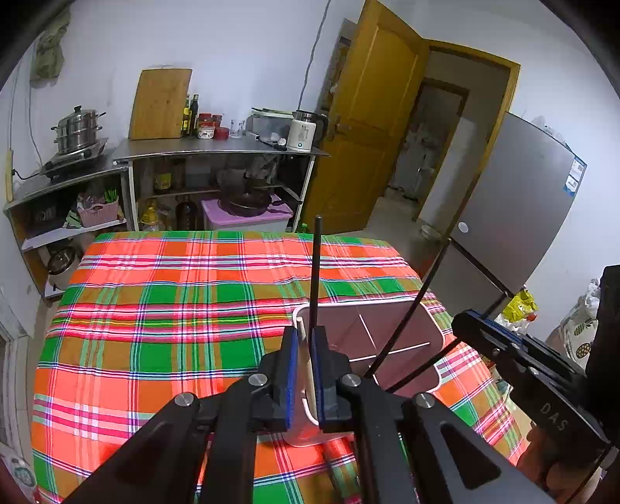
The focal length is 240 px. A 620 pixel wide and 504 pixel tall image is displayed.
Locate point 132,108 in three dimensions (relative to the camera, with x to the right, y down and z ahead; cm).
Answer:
(-100.0, -85.2, 89.4)

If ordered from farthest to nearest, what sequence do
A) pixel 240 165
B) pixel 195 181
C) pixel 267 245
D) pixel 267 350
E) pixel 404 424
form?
pixel 240 165 > pixel 195 181 > pixel 267 245 > pixel 267 350 > pixel 404 424

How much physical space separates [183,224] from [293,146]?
34.58 inches

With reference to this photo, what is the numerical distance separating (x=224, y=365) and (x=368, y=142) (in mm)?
1778

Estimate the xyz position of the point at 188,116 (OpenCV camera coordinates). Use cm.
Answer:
(-70.3, -81.7, 111.3)

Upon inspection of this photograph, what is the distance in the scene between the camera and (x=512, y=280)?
0.832 meters

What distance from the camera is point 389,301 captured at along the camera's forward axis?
0.227m

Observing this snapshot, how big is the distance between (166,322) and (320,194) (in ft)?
4.960

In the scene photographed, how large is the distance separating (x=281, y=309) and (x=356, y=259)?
0.258 metres

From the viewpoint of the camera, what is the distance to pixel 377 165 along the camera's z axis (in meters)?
1.864

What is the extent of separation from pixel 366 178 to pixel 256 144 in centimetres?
99.8

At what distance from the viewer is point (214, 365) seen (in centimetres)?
24.9

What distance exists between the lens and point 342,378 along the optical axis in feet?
0.245

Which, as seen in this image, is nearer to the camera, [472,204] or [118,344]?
[118,344]

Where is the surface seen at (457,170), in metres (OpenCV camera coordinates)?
(1.779, -1.022, 2.390)

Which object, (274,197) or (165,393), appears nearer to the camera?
(165,393)

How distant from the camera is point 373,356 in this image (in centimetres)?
19.7

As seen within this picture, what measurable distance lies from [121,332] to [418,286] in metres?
0.562

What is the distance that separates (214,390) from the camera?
22.4cm

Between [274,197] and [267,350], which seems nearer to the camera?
[267,350]

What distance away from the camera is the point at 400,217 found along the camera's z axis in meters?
2.955

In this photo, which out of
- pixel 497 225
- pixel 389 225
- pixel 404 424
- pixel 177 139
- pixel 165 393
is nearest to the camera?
pixel 404 424

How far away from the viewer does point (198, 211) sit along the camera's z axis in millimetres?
1447
